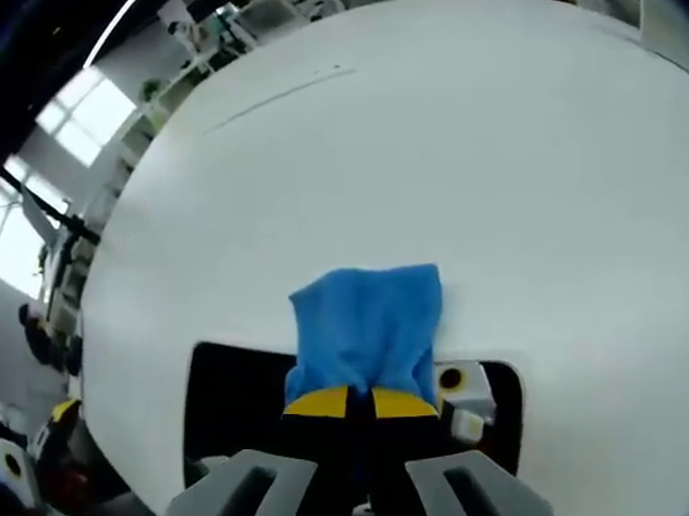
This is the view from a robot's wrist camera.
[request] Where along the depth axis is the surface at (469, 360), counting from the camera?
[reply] 11.4 cm
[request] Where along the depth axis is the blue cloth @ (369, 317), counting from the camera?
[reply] 11.3 cm
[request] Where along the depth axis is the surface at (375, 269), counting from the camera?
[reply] 16.4 cm
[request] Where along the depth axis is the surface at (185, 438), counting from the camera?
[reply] 15.4 cm
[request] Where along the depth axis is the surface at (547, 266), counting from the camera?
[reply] 12.2 cm
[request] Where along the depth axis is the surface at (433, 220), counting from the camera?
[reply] 16.3 cm
